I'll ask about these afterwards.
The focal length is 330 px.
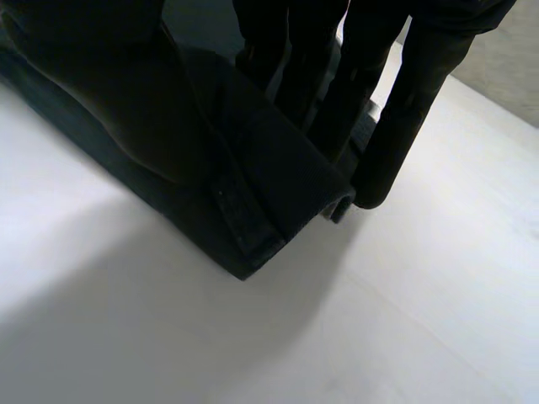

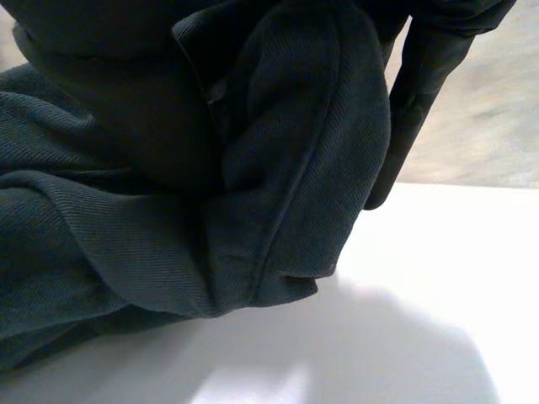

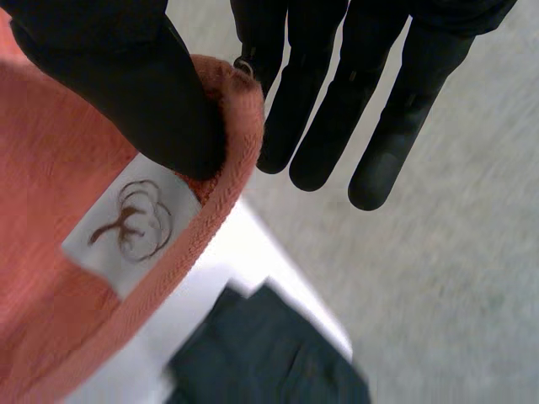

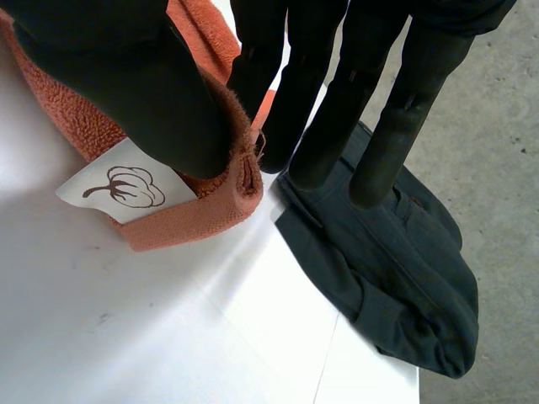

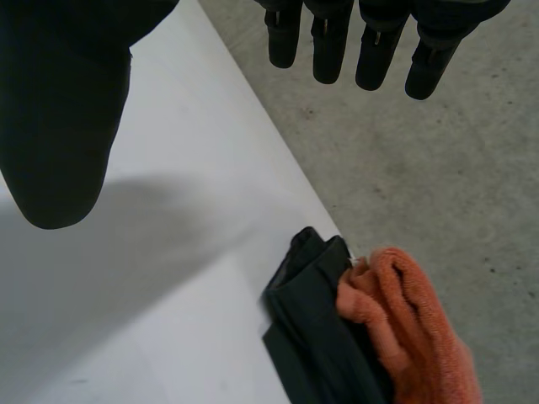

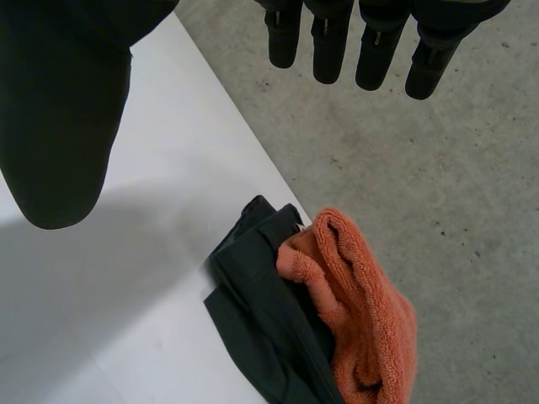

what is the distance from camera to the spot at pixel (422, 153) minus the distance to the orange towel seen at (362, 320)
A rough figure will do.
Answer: Around 13 inches deeper.
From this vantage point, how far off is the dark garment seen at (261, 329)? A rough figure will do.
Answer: About 11 inches from the camera.
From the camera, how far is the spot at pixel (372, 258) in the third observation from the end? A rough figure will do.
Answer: I'd estimate 11 inches.
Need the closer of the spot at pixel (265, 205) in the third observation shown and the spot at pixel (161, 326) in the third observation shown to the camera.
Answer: The spot at pixel (161, 326) in the third observation shown is nearer.
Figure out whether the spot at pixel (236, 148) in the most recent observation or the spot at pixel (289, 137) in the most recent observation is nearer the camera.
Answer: The nearer one is the spot at pixel (236, 148) in the most recent observation.
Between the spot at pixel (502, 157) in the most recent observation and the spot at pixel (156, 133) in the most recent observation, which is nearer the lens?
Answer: It's the spot at pixel (156, 133) in the most recent observation.
